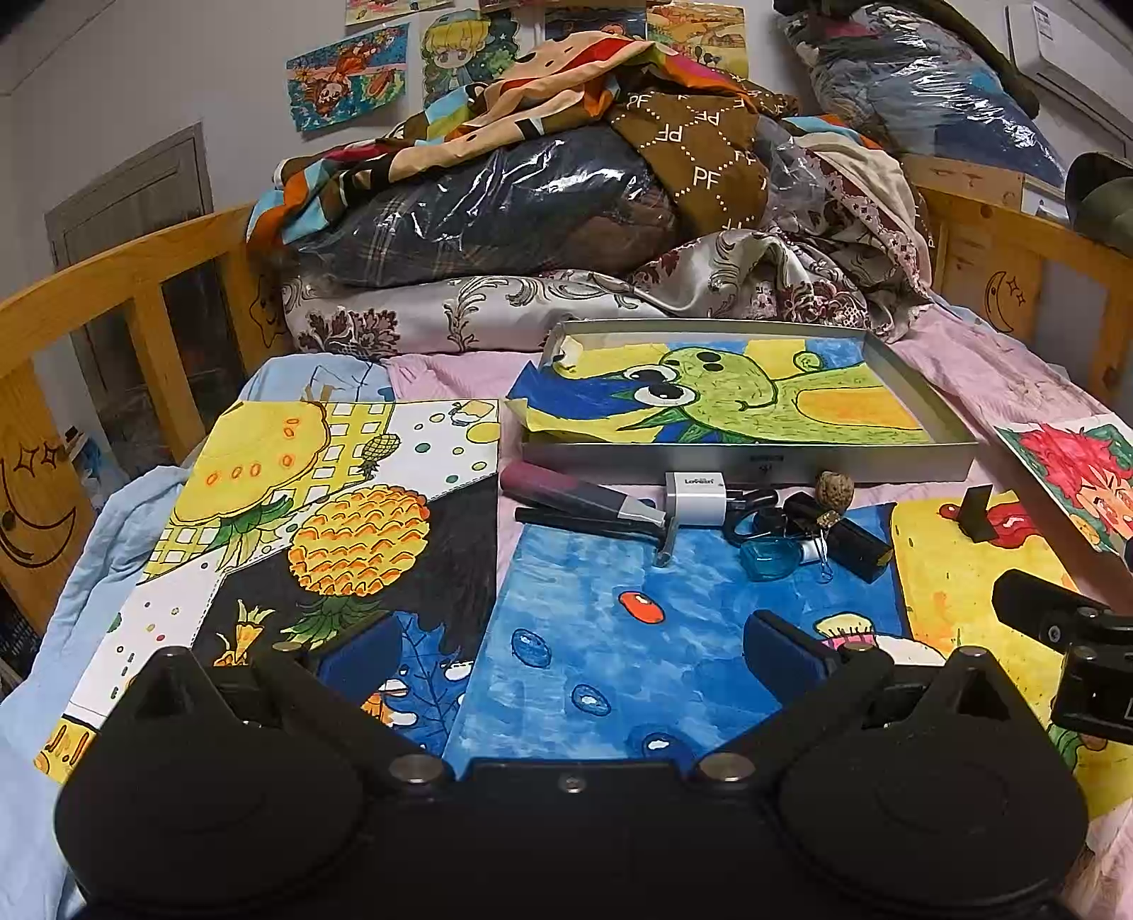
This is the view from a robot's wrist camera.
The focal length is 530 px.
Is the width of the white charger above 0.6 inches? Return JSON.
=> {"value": true}
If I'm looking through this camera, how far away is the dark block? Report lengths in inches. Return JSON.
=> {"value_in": 11.4}
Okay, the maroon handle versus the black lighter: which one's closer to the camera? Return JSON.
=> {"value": "black lighter"}
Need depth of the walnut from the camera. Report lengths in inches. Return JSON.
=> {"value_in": 12.9}
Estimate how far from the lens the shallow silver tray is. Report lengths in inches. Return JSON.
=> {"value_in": 13.9}
